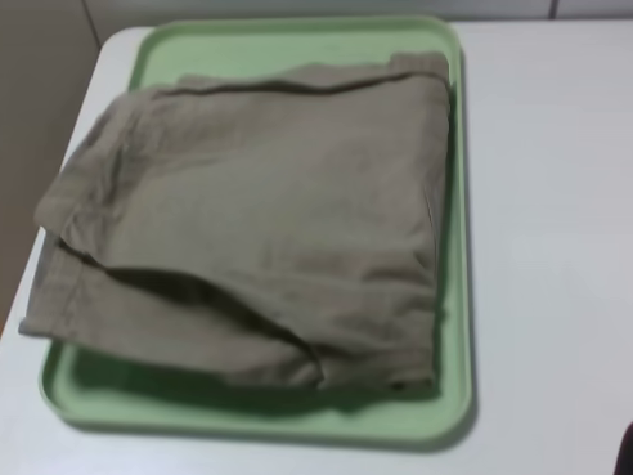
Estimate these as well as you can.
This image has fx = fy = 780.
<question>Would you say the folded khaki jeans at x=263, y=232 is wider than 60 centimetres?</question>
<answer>No</answer>
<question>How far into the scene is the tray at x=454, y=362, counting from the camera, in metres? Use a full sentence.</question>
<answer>The camera sees the tray at x=454, y=362 at a depth of 0.465 metres.</answer>
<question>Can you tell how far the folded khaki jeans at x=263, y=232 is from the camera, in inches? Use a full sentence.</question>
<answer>From where the picture was taken, the folded khaki jeans at x=263, y=232 is about 19.1 inches away.</answer>
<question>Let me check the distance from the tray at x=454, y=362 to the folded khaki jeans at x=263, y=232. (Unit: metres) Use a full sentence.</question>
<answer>As the crow flies, the tray at x=454, y=362 to the folded khaki jeans at x=263, y=232 is 0.139 metres.</answer>
